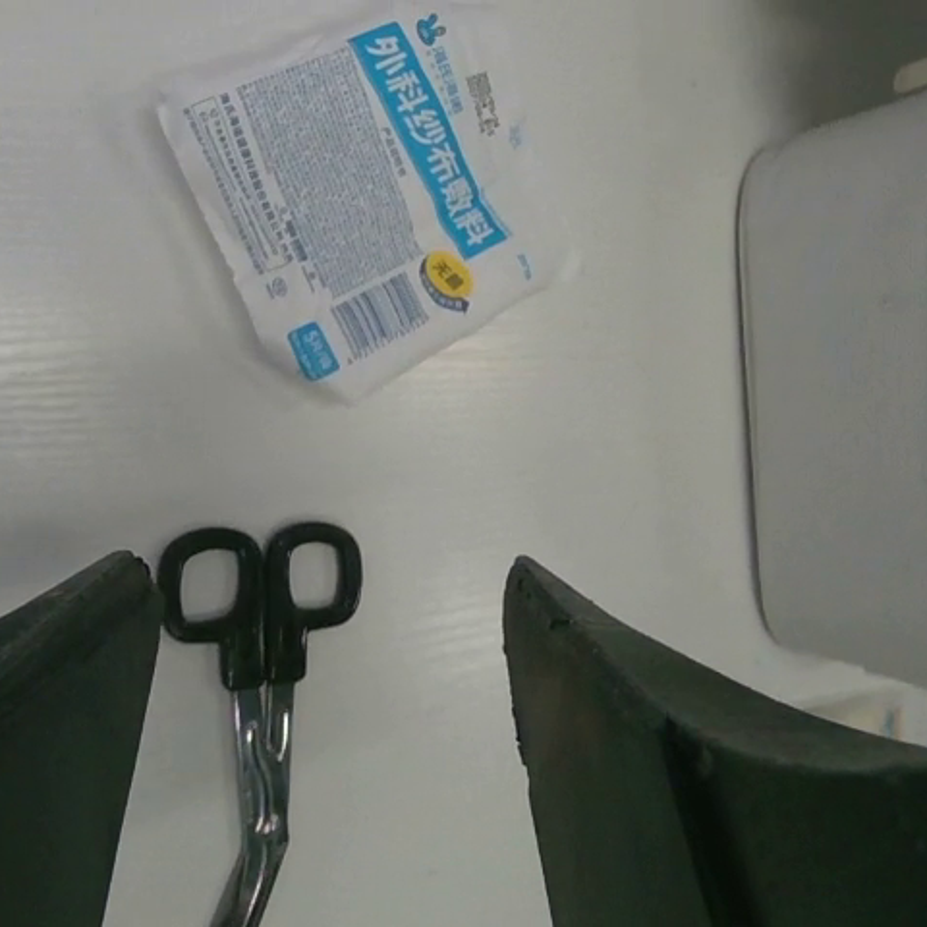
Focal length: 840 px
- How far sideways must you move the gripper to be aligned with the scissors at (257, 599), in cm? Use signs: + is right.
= -2.4
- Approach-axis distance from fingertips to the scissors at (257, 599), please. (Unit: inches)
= 1.7
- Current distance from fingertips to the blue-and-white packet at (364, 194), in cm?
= 13.2
